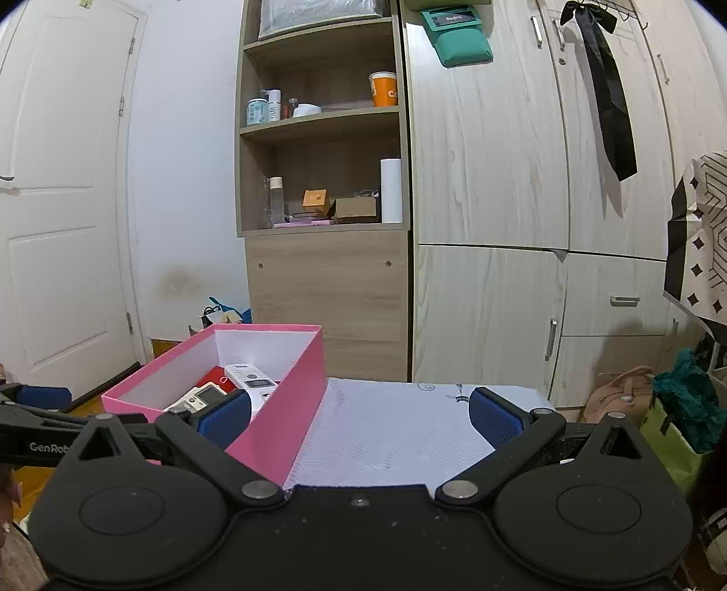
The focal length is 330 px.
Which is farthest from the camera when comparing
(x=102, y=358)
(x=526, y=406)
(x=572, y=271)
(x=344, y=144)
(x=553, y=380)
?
(x=102, y=358)

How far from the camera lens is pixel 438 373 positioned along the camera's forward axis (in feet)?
2.785

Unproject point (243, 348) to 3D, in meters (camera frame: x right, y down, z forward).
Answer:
(-0.198, 0.055, 0.565)

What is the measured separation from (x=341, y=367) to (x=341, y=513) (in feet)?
2.916

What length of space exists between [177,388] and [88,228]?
122.3cm

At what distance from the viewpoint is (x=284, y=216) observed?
104.9 centimetres

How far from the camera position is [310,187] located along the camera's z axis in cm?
109.5

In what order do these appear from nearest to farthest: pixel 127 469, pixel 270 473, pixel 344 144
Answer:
pixel 127 469
pixel 270 473
pixel 344 144

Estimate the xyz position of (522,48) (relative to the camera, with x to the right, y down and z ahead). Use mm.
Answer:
(417, -680, 576)

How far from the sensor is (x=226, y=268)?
4.403ft

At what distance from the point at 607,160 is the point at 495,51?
39.1cm

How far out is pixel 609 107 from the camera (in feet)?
1.617

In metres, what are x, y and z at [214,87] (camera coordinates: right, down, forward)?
(-0.618, -0.989, 1.120)

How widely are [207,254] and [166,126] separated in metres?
0.676

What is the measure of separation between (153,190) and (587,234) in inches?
67.03

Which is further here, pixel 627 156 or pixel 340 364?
pixel 340 364

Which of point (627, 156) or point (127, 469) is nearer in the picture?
point (127, 469)

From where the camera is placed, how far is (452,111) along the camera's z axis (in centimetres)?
66.9

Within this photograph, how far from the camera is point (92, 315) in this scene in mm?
1165

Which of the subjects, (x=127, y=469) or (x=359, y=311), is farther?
(x=359, y=311)

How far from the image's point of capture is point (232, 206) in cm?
126.8

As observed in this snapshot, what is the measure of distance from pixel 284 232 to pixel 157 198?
3.035 ft

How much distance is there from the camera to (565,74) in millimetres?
571
